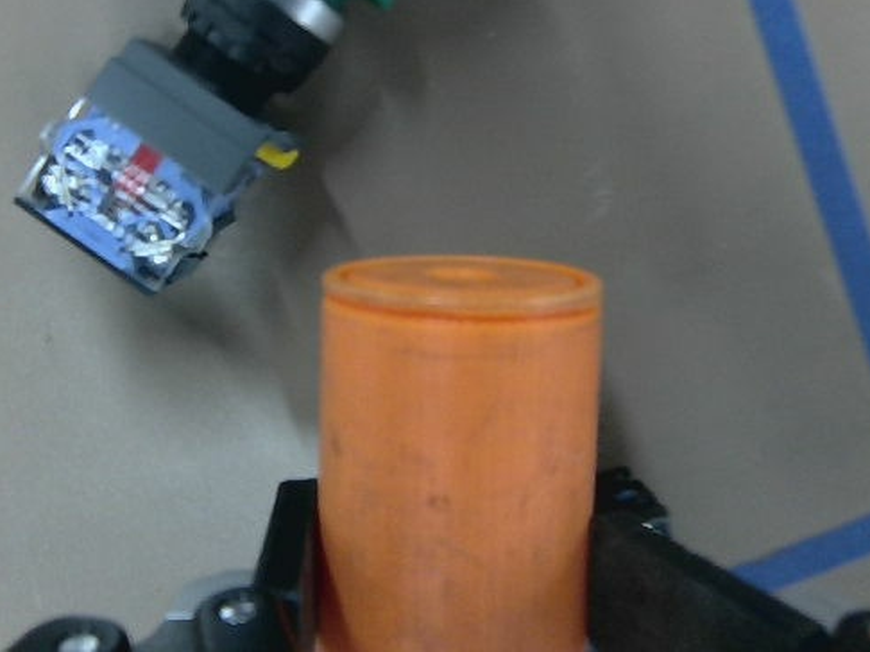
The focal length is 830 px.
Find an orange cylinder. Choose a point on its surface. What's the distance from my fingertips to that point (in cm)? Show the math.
Where the fingertips would meet: at (452, 523), depth ≈ 16.0 cm
Orange cylinder: at (460, 360), depth ≈ 12.5 cm
Forward = object depth - fingertip depth = 12.5 - 16.0 = -3.5 cm
Right of the fingertips ≈ -0.2 cm
Down from the fingertips ≈ -3.7 cm
Distance = √(forward² + right² + down²) = √((-3.5)² + (-0.2)² + (-3.7)²) = 5.1 cm
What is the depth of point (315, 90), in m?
0.188
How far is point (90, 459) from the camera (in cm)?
19.3
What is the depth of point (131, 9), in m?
0.185
